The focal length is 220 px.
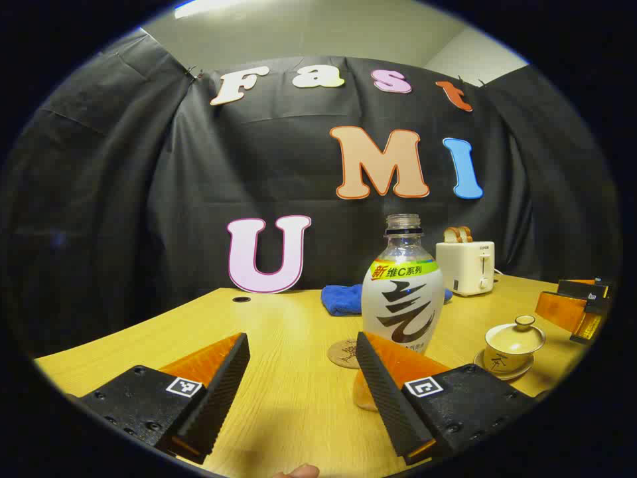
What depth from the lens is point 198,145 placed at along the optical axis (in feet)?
2.152

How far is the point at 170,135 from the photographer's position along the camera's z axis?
23.89 inches

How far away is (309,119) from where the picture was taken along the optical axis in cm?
69.5

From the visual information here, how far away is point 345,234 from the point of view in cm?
69.7

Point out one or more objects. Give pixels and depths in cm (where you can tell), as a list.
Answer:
- bare wooden table (292, 404): 14.9 cm
- teacup (513, 344)
- round coaster (342, 352): 26.2 cm
- water bottle (403, 293)

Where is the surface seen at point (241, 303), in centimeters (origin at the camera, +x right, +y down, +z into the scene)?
(-20.8, 19.7, 52.4)

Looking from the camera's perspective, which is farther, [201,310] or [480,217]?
[480,217]

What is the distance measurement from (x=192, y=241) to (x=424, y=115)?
1127 millimetres

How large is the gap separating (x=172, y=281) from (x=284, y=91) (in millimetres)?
985

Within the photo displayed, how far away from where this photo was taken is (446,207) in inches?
27.97

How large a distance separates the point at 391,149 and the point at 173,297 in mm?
1027

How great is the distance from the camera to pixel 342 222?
0.697 metres

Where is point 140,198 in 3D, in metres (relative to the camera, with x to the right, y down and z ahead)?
(-0.638, -0.174, 0.554)

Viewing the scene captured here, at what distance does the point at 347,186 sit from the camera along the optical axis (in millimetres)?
691

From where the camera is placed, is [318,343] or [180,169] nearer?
[318,343]

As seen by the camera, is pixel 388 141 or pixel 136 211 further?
pixel 388 141

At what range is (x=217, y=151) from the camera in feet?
2.202

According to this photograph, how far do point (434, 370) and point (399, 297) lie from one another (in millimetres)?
65
